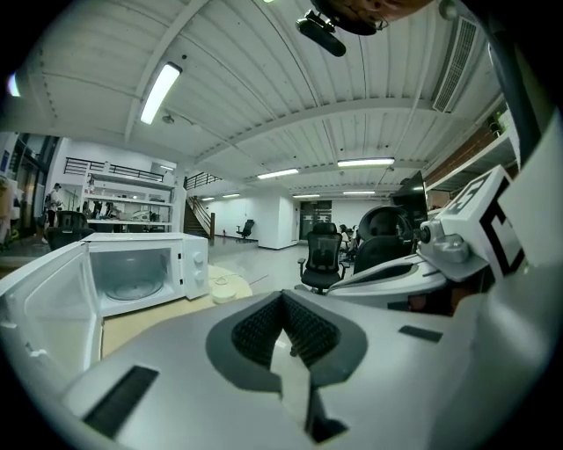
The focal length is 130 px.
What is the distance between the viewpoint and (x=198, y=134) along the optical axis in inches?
89.32

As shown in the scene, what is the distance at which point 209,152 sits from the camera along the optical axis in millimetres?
2931

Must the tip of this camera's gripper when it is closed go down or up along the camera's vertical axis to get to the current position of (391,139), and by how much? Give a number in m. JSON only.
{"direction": "up", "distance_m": 1.859}

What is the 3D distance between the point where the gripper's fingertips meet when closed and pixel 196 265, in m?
0.508

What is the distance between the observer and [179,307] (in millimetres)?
386

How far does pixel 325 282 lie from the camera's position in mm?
1559

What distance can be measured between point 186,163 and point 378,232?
14.257 feet

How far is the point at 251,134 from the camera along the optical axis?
2.269 m

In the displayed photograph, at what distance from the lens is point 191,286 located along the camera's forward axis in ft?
1.464

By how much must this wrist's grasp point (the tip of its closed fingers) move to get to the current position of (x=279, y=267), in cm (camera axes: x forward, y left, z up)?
(344.6, 4.2, -109.8)

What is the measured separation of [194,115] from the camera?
5.595ft

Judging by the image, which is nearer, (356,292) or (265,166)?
(356,292)

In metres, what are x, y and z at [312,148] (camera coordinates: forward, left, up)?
(2.910, -0.780, 1.871)

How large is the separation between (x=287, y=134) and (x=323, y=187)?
11.268 feet

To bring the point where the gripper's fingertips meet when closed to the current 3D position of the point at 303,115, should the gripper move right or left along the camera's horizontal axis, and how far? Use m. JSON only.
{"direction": "right", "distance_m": 0.363}

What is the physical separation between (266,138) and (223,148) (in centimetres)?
103.5

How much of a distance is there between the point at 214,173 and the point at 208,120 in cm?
220.6

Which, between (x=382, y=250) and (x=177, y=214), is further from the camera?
(x=177, y=214)

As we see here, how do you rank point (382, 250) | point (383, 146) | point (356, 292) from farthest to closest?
1. point (383, 146)
2. point (382, 250)
3. point (356, 292)

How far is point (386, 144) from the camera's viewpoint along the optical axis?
2204 millimetres

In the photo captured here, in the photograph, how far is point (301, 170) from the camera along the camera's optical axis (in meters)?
4.064

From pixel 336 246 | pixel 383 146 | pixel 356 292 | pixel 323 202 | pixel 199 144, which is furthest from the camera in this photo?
pixel 323 202

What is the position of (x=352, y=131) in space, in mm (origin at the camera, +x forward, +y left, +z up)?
(2088, -1403, 1855)

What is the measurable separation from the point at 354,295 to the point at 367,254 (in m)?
0.443

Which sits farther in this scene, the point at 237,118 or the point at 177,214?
the point at 177,214

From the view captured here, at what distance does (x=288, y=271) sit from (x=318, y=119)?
3.327 m

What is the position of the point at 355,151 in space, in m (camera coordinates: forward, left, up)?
(2.761, -1.850, 1.832)
